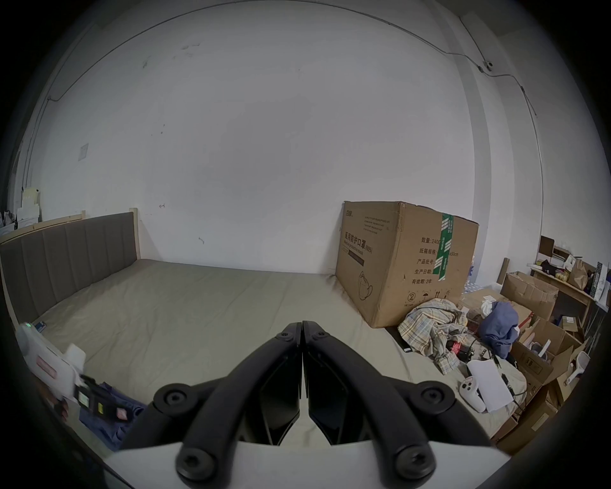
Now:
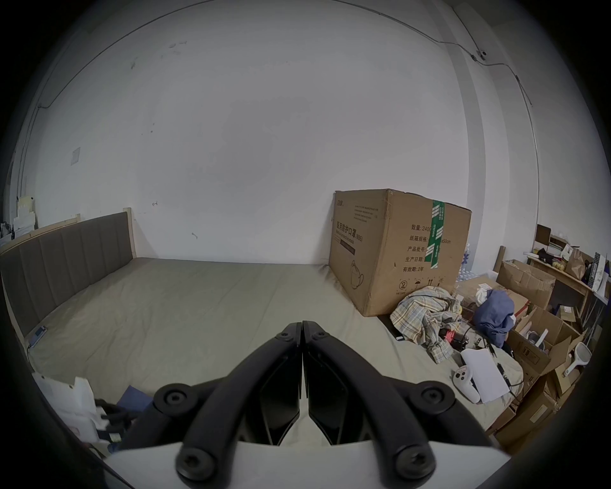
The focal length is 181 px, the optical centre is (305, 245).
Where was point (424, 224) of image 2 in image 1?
[434, 237]
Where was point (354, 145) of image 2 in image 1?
[363, 155]
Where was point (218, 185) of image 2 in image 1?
[227, 191]
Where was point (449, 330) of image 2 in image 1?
[455, 342]
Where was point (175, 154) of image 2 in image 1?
[184, 157]
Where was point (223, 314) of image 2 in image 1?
[230, 322]
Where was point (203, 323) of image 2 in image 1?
[209, 331]
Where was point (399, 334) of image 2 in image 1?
[407, 346]
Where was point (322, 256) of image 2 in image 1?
[329, 266]
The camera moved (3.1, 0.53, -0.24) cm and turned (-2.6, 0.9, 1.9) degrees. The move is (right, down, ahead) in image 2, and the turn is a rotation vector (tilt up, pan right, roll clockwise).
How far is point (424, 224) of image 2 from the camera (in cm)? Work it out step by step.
Same point in image 1: (434, 237)
Lens distortion: too large to triangulate
Depth ≈ 59.7 cm
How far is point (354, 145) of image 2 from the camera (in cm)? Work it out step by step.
Same point in image 1: (363, 155)
Lens distortion: too large to triangulate
Depth ≈ 106.1 cm
